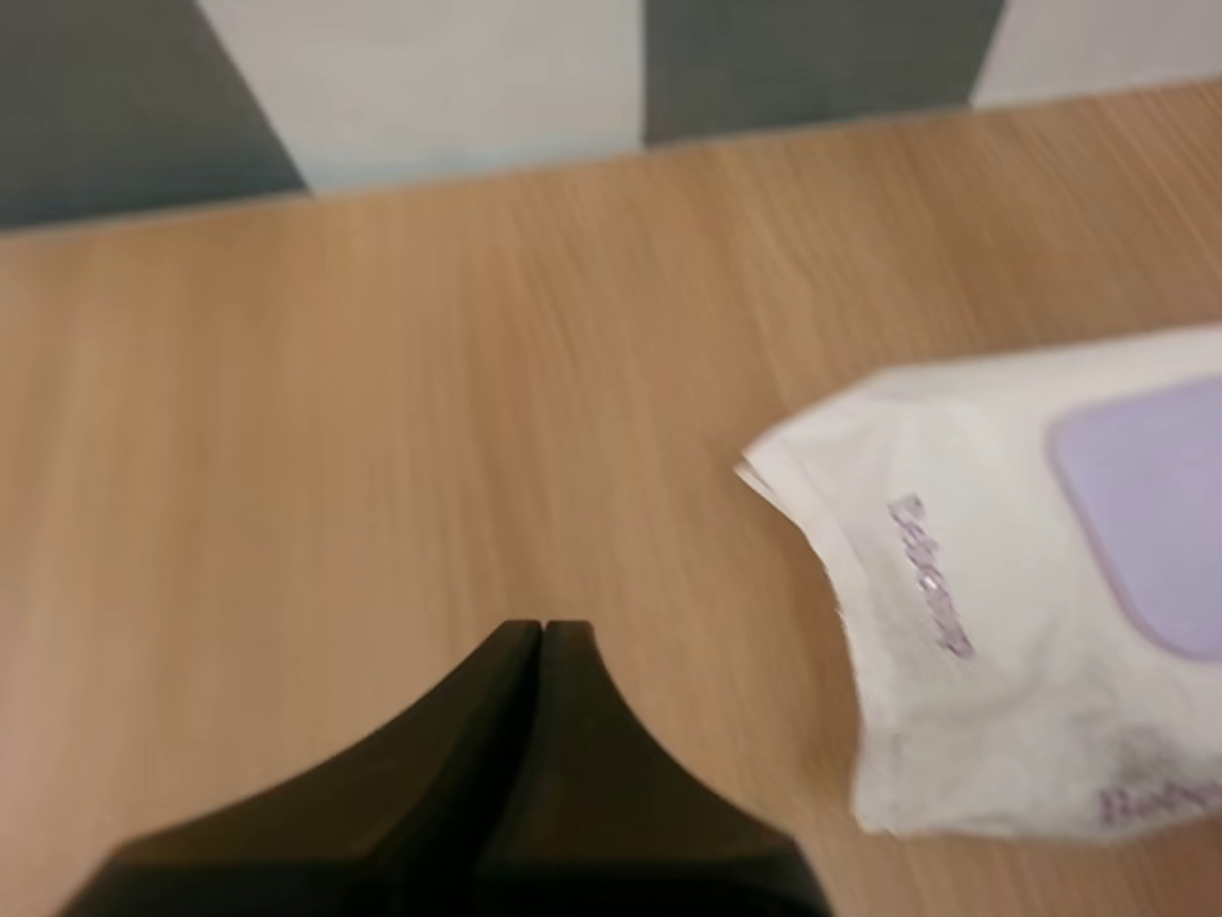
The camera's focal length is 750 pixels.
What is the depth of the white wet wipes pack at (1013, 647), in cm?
19.7
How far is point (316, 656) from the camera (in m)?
0.249
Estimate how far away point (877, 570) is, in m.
0.208
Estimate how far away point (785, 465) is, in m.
0.226
